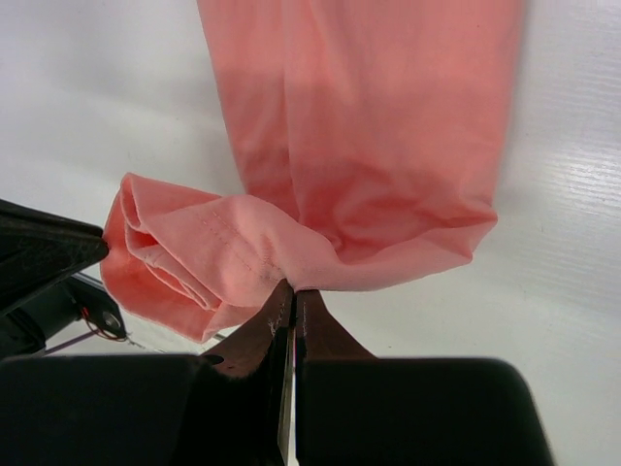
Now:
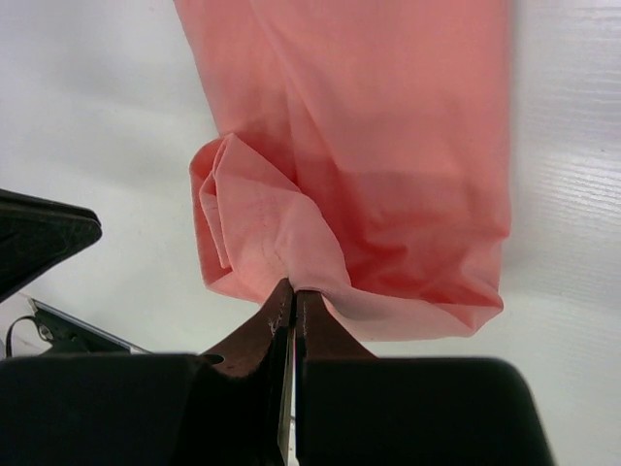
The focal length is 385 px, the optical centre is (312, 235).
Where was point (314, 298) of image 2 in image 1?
on the gripper
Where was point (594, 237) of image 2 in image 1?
out of view
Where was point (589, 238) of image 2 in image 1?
out of view
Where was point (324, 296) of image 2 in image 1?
moved
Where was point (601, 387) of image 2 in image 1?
out of view
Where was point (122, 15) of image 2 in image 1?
out of view
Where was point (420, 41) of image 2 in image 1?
out of view
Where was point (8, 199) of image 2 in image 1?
moved
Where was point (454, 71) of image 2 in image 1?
out of view
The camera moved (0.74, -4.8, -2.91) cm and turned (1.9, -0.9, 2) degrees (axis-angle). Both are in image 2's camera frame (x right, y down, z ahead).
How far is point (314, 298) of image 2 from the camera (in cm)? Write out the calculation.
Match in image 1: it moves with the camera, so can't triangulate
Depth ≈ 11.8 cm
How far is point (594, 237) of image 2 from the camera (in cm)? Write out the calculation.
Match in image 1: out of view, so can't triangulate
Depth ≈ 19.7 cm
